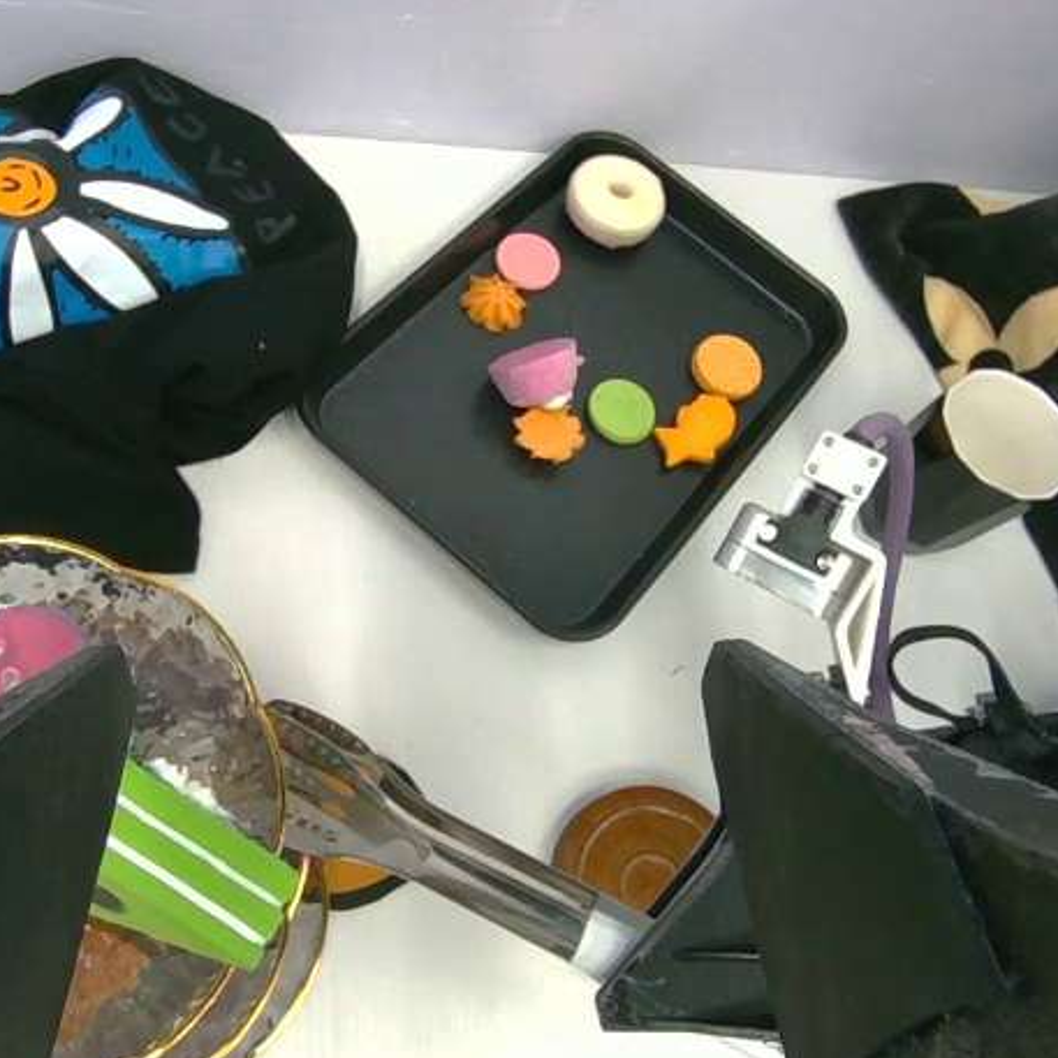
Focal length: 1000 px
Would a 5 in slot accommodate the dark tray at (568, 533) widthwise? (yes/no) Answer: no
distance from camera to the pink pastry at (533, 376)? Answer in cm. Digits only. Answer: 61.0
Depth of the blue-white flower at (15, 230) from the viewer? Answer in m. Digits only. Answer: 0.520
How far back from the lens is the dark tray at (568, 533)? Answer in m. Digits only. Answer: 0.612
